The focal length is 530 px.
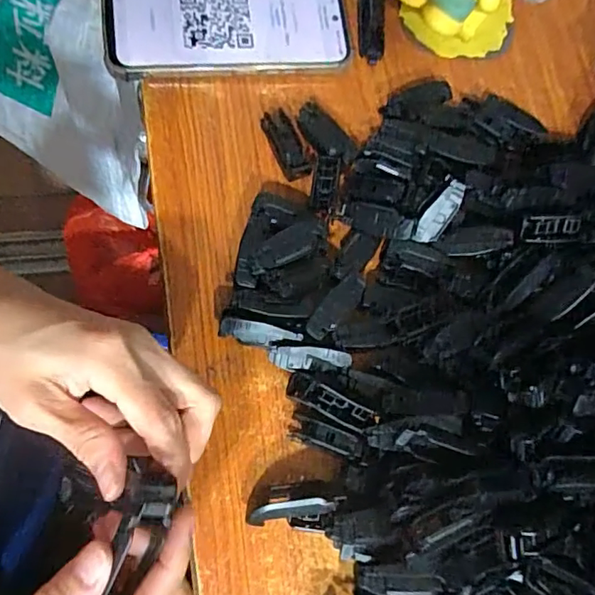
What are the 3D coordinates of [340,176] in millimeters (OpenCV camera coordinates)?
(27, -77, 354)

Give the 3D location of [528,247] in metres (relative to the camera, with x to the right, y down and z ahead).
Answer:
(0.139, -0.029, 0.335)

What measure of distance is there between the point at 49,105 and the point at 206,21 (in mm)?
429

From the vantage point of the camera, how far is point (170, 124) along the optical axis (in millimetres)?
358

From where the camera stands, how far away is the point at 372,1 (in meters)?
0.399

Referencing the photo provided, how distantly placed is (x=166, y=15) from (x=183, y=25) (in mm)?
14

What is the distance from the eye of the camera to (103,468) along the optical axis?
0.207 meters

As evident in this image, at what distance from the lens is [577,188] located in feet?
1.136

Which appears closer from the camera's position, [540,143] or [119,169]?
[540,143]

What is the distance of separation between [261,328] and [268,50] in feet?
0.653

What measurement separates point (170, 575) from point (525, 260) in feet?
0.876

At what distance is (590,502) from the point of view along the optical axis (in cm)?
27.3

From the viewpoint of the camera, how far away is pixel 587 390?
288 mm

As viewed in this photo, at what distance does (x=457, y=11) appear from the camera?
0.349m

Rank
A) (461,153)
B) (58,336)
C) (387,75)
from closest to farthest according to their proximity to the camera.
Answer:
(58,336), (461,153), (387,75)

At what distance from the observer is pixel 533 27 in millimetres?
442

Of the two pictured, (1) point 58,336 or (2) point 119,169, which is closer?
(1) point 58,336

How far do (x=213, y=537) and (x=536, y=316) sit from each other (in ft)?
0.738

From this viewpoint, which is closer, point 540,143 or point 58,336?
point 58,336

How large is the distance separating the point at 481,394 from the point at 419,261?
3.59 inches

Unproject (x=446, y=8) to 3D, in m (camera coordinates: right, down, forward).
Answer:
(0.091, -0.177, 0.349)

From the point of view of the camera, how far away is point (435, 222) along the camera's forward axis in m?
0.342

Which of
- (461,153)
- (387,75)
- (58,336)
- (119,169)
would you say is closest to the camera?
(58,336)
